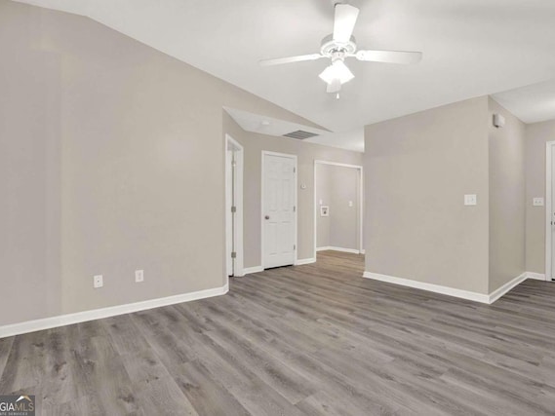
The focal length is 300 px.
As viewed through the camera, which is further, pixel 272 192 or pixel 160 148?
pixel 272 192

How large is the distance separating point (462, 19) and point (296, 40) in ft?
4.62

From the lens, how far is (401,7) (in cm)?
230

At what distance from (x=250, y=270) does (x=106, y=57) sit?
3.49 m

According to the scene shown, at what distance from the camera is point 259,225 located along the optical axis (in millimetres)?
5220

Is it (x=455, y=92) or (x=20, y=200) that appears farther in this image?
(x=455, y=92)

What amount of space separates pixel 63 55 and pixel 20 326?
8.37 ft

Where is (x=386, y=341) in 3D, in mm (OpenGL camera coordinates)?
(915, -1117, -2478)

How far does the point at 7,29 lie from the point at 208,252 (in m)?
2.84

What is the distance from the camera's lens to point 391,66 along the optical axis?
122 inches

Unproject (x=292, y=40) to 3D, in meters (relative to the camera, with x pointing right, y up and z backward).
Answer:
(0.14, 1.62, -2.88)

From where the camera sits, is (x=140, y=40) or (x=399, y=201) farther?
(x=399, y=201)

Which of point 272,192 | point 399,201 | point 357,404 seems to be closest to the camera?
point 357,404

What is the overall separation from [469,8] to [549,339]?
110 inches

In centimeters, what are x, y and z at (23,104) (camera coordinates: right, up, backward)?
(-229, 93, -276)

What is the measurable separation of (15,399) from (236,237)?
10.8ft

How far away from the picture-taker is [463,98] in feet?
11.8

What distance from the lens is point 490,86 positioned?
3.24 metres

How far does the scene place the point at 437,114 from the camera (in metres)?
3.90

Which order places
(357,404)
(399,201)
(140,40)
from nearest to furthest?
(357,404), (140,40), (399,201)

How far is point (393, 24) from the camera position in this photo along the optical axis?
2.50 m

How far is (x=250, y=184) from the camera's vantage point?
509cm

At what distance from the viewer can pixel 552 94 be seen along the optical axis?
135 inches
